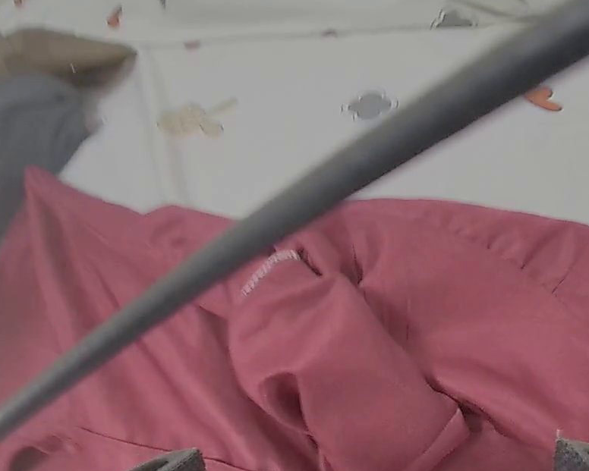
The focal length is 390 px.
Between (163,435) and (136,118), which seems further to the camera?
(136,118)

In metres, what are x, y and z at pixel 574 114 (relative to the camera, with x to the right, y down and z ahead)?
(0.216, -0.101, 0.255)

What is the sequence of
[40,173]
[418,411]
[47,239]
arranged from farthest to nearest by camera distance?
[40,173] → [47,239] → [418,411]

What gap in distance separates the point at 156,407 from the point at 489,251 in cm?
21.6

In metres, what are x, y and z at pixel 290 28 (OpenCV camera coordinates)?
(-0.012, -0.243, 0.442)

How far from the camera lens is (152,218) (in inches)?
12.18

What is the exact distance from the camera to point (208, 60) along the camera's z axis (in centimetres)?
46.9

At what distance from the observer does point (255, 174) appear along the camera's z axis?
0.32 metres

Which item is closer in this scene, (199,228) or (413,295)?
(413,295)

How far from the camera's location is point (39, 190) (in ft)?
1.27

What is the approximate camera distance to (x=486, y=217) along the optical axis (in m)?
0.21

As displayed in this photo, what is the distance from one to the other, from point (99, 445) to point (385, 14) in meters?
0.46

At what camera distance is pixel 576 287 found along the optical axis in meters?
0.18

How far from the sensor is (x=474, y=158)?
0.858 ft

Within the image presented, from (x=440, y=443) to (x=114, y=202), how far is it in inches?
12.25

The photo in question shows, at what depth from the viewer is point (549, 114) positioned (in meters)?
0.26

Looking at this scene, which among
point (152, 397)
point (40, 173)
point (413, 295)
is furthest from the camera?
point (40, 173)

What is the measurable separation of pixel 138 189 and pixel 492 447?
342 mm

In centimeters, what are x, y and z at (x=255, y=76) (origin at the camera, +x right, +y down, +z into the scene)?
(-4.5, -16.8, 41.2)

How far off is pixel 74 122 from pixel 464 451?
504 mm

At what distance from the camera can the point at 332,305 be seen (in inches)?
6.57

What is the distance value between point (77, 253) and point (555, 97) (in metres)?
0.42
